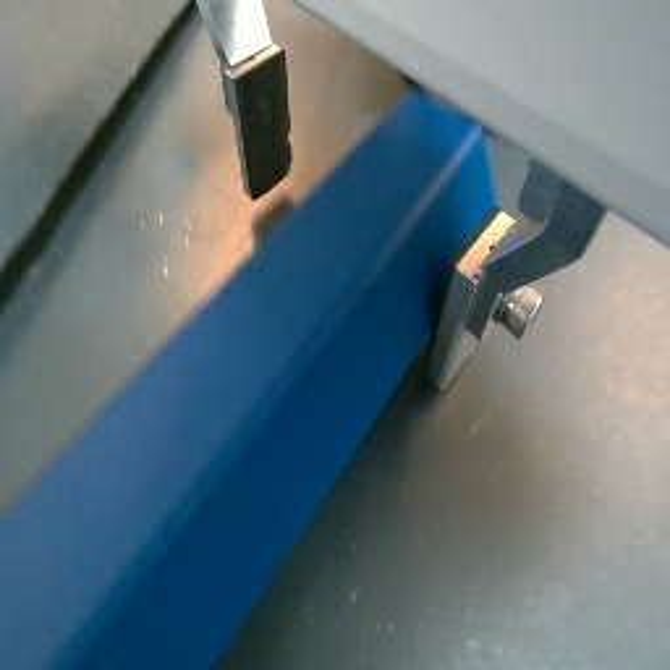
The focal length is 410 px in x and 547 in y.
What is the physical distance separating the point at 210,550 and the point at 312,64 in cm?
20.4

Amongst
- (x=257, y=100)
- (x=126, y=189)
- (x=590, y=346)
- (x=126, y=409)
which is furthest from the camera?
(x=126, y=189)

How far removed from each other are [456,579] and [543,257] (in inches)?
2.60

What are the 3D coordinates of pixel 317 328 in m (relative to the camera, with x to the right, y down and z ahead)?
(-0.002, -0.001, 0.088)

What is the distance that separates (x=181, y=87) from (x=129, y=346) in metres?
0.125

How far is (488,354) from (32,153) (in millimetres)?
187

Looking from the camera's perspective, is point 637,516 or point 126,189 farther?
point 126,189

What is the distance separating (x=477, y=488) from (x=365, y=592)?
0.130ft

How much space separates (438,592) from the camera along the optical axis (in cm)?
10.6

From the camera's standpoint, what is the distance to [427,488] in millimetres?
119

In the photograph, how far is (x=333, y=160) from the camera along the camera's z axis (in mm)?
186

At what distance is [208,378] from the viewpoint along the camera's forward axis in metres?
0.095

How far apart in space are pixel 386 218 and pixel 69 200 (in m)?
0.149

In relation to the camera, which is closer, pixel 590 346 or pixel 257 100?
pixel 590 346

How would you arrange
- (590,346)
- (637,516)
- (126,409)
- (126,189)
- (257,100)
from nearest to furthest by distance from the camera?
1. (126,409)
2. (637,516)
3. (590,346)
4. (257,100)
5. (126,189)

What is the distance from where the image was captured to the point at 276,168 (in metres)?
0.181

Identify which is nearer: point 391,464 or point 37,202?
point 391,464

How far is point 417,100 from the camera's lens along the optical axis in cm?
13.8

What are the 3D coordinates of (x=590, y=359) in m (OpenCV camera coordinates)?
(0.088, 0.006, 0.136)

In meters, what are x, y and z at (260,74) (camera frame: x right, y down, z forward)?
(-0.026, -0.075, 0.157)

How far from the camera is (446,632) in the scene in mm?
102

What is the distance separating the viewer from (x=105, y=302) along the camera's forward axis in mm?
153

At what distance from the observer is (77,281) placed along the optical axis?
158mm
